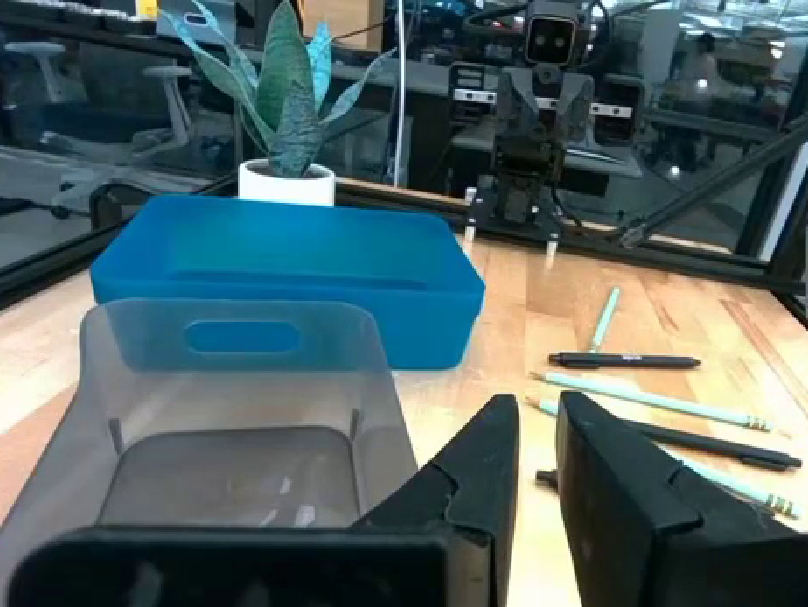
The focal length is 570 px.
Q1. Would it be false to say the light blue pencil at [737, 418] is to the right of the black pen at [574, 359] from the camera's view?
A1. No

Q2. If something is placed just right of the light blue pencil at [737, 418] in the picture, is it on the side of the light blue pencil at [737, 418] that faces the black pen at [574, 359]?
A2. No

